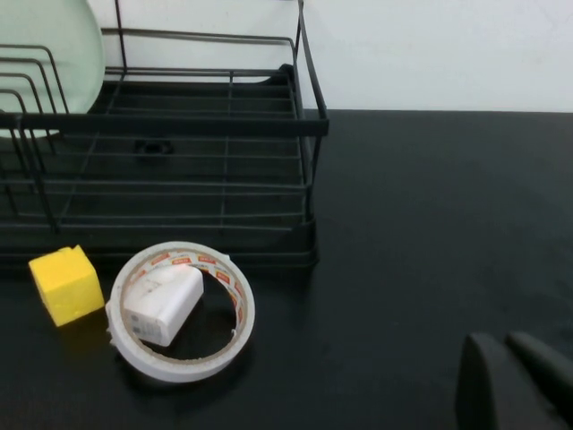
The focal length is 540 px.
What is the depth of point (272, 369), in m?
0.379
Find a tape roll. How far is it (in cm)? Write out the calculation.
Location: (158, 366)
Endpoints: (115, 279), (245, 344)
Apparent size = √((245 - 115)² + (344 - 279)²) = 145 px
True size ≈ 10.0 cm
Distance from the camera = focal length × true size / apparent size = 540 × 10.0 / 145 = 37.2 cm
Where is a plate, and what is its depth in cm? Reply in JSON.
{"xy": [63, 26], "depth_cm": 53.4}
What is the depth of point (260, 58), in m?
0.694
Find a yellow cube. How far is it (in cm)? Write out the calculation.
Location: (66, 279)
Endpoints: (55, 252), (80, 316)
Apparent size = √((80 - 55)² + (316 - 252)²) = 69 px
True size ≈ 5.0 cm
Distance from the camera = focal length × true size / apparent size = 540 × 5.0 / 69 = 39.1 cm
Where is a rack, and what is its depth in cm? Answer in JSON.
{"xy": [208, 161], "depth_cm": 55.1}
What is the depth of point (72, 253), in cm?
40.1
